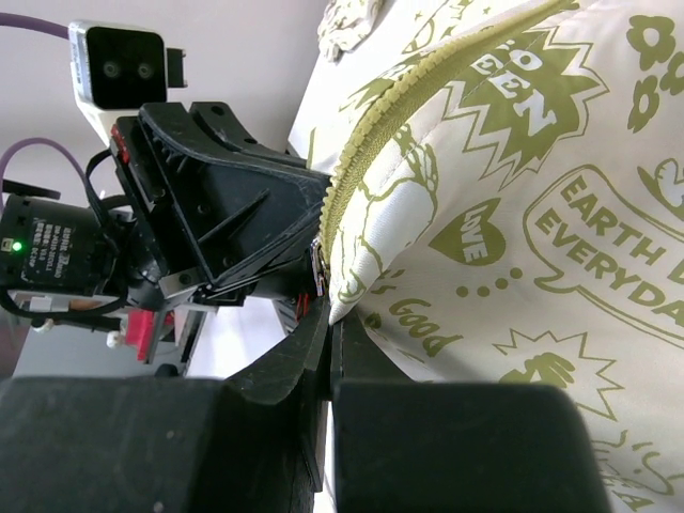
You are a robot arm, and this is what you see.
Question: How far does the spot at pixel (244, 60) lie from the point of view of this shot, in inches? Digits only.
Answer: 23.6

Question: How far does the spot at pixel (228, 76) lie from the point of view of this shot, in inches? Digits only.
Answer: 23.8

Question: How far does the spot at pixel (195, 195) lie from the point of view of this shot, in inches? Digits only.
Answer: 8.2

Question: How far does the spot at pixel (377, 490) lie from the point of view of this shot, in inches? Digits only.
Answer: 1.1

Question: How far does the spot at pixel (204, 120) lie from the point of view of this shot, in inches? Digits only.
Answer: 8.7

